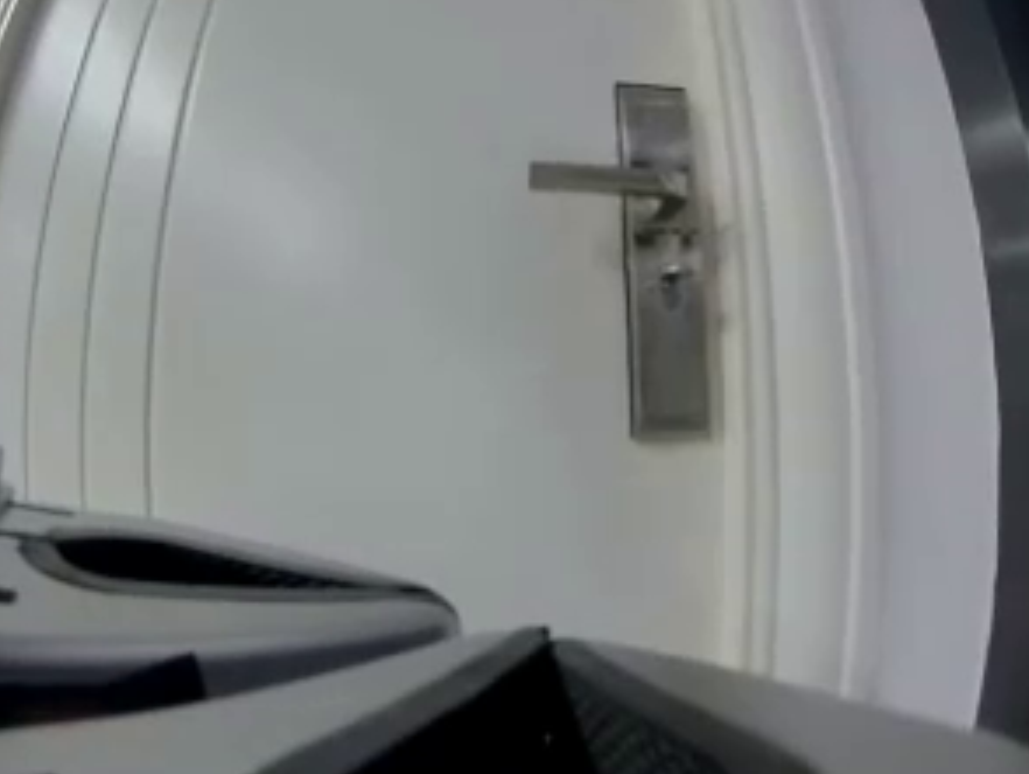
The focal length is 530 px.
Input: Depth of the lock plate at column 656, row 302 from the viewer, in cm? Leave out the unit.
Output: 43.9
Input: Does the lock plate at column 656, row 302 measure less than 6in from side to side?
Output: Yes
